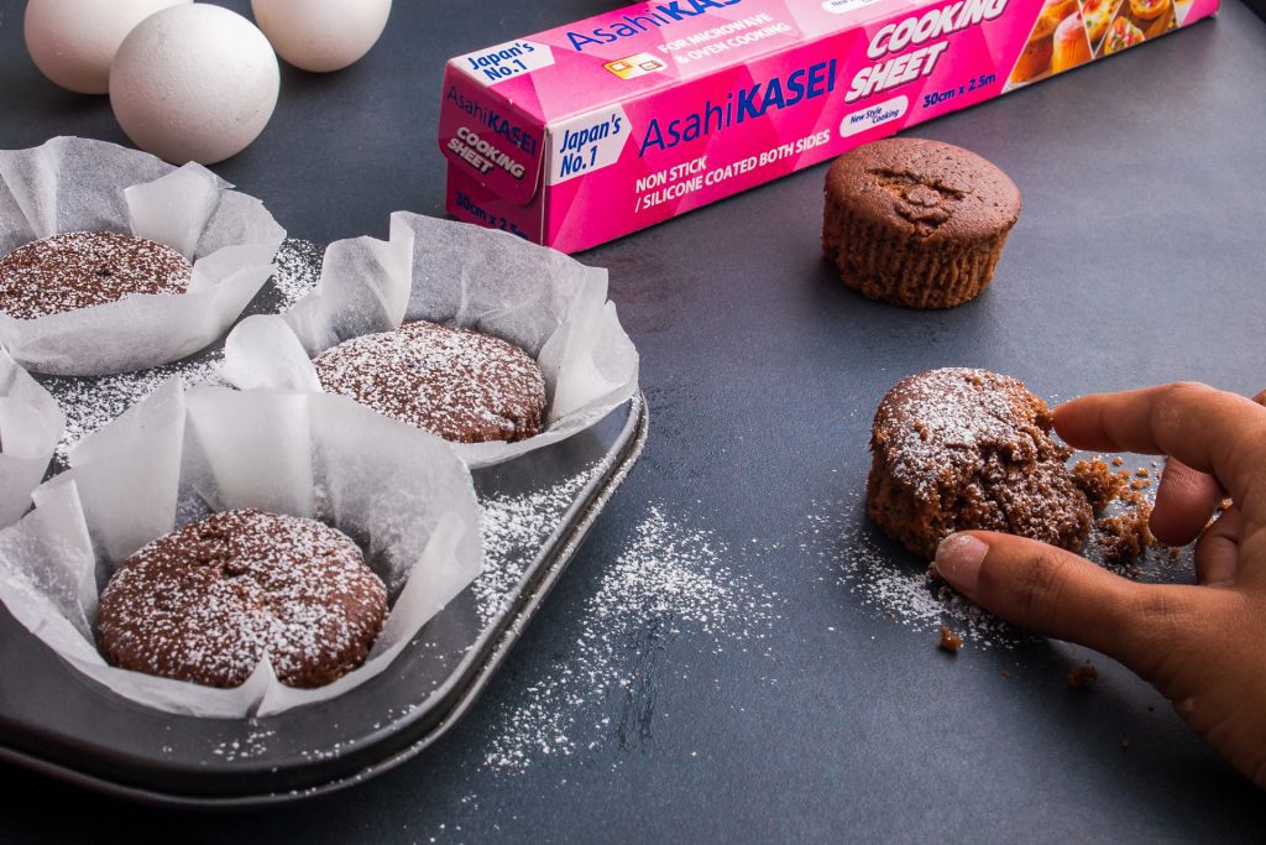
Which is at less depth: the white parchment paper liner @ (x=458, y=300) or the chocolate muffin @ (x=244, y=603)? Pretty sure it's the chocolate muffin.
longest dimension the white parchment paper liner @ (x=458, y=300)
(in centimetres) close to 11.4cm
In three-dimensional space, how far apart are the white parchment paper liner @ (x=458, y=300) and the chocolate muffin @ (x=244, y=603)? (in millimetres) They're about 138mm apart.
